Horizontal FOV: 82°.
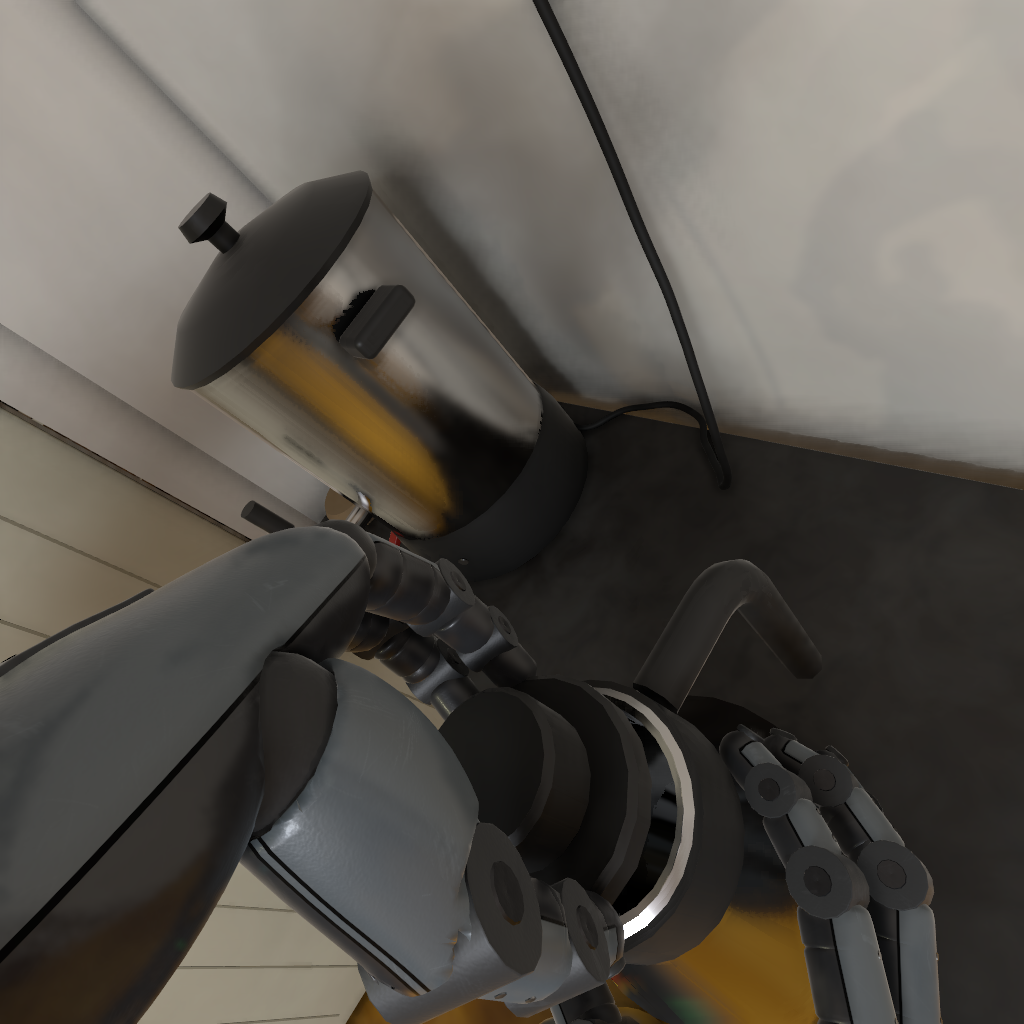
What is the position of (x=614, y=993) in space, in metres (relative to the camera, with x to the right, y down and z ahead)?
(0.180, 0.843, 1.024)

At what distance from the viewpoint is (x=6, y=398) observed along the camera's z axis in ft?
2.045

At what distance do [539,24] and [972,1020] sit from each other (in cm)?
49.5

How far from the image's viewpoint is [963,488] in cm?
36.1

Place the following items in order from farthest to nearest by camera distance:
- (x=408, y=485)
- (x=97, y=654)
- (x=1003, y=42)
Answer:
(x=408, y=485) > (x=1003, y=42) > (x=97, y=654)

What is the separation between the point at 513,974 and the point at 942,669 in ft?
1.089

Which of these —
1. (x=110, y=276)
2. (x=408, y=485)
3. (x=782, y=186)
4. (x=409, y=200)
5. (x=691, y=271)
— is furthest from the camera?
(x=110, y=276)

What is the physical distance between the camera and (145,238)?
0.612 metres

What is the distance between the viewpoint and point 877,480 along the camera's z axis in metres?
0.394

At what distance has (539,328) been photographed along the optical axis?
0.563 meters

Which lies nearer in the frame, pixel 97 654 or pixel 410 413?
pixel 97 654

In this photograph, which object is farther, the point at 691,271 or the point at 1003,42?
the point at 691,271

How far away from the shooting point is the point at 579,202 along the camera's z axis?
0.380 metres

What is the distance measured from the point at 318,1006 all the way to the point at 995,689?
56.60 inches

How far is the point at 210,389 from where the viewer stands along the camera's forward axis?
1.270 feet

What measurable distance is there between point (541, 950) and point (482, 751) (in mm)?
61

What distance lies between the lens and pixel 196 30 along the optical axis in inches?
18.20

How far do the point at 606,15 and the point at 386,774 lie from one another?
32.5cm

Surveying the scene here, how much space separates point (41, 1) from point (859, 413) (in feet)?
2.534

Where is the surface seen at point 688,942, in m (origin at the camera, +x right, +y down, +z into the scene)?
(0.050, 0.123, 0.167)

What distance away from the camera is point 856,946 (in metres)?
0.151

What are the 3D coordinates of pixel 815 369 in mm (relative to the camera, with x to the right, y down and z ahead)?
(201, -95, 388)

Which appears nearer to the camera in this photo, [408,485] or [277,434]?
[277,434]
